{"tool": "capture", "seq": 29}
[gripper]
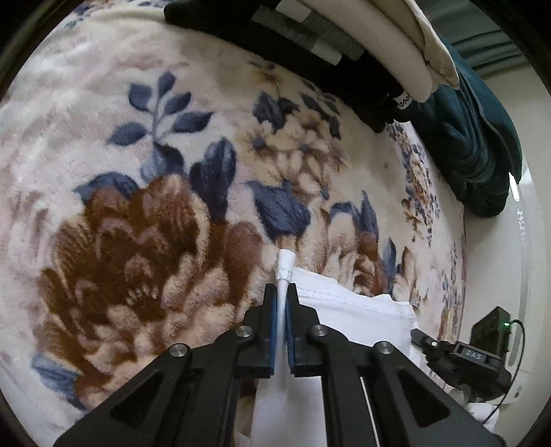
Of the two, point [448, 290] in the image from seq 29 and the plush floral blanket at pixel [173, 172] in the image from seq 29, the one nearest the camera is the plush floral blanket at pixel [173, 172] in the image from seq 29.
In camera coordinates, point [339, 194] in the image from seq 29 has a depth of 17.1 centimetres.
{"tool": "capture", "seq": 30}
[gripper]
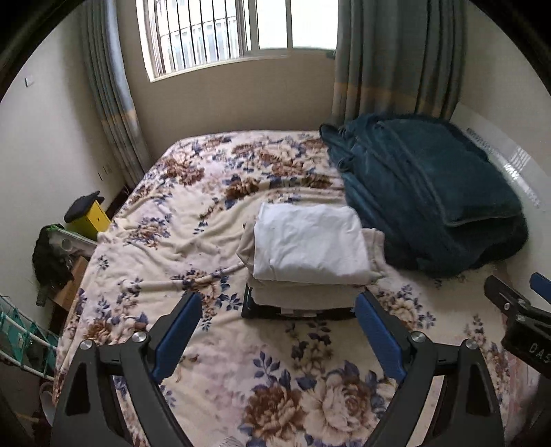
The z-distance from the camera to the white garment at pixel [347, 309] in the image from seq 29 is 15.0 centimetres.
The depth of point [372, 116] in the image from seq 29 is 21.3 centimetres.
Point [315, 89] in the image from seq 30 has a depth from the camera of 121.1 centimetres.
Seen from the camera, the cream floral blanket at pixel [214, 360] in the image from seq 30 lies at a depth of 45.7 centimetres.
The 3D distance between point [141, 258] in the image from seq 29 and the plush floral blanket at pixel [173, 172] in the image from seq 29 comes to 4.6 centimetres.
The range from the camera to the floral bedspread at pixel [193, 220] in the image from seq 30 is 77.9 centimetres.
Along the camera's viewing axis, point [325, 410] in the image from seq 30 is 37.4 centimetres out.
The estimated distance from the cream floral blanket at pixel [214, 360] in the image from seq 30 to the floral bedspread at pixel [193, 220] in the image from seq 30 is 52.6 centimetres.
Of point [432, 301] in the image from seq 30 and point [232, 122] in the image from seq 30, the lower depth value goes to point [432, 301] in the image from seq 30.
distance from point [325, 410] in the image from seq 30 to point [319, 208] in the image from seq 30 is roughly 51.1 centimetres
